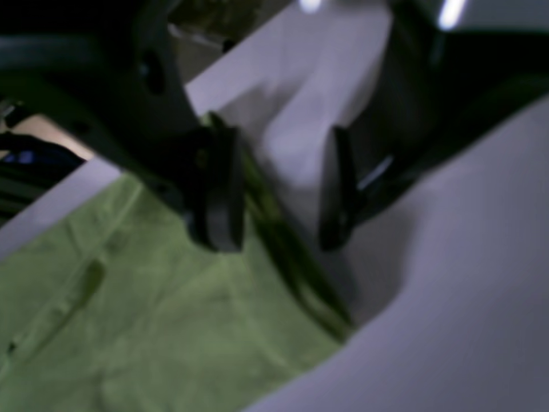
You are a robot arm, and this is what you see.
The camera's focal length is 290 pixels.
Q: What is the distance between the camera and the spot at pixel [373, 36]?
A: 15.3 cm
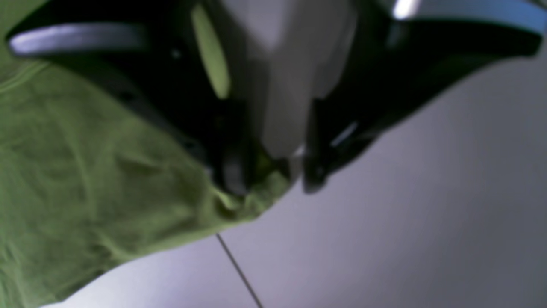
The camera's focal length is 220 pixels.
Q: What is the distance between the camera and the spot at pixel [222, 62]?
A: 11.5 cm
